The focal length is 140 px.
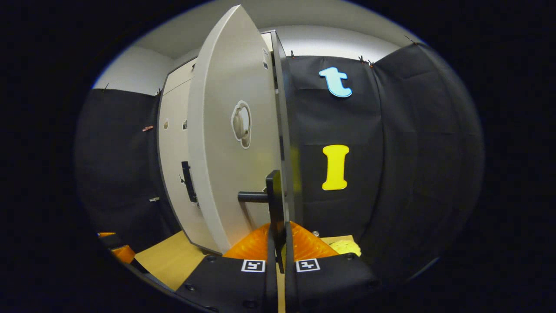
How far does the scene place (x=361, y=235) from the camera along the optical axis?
639mm

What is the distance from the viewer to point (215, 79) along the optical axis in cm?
7.3

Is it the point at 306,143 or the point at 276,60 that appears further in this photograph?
the point at 306,143

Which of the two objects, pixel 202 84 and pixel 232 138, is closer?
pixel 202 84

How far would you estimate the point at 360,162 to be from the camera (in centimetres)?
58.3

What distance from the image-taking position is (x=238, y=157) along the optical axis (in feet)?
0.346

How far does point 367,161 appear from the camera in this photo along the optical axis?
1.896 feet

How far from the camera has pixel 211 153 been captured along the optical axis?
77 mm

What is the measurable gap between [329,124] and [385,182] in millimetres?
465

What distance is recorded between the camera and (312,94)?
56.5 centimetres

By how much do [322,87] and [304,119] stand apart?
21.1 cm

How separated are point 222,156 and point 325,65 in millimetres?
761

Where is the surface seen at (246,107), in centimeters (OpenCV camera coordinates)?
(-3.1, -5.6, 11.8)

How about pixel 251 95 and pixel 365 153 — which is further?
pixel 365 153

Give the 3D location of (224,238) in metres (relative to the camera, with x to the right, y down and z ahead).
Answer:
(-0.039, 0.063, 0.078)

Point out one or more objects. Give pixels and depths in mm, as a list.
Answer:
- door (226, 143): 91 mm

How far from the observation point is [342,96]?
54.5 centimetres

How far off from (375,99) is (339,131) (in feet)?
1.054
